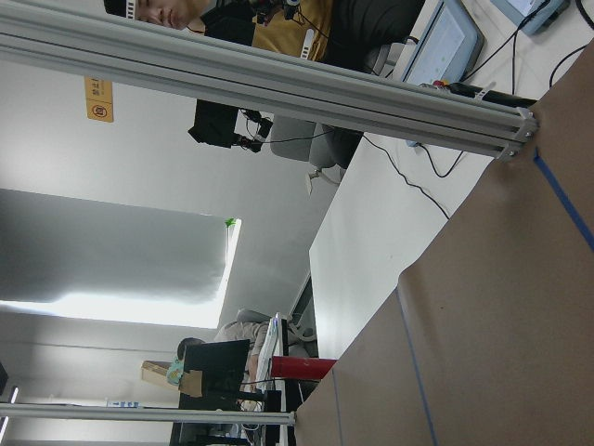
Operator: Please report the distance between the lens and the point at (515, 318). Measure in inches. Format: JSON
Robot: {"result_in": 21.5}
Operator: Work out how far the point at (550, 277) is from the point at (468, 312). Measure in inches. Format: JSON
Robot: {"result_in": 6.3}
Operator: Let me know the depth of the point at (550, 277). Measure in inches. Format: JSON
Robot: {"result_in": 19.7}
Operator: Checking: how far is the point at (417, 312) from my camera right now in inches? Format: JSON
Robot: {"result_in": 30.5}
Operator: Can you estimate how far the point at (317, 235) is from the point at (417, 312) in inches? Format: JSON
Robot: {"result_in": 40.5}
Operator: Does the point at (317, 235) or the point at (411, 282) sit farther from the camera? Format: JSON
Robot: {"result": "point at (317, 235)"}
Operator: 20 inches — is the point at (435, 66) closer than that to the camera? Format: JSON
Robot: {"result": false}
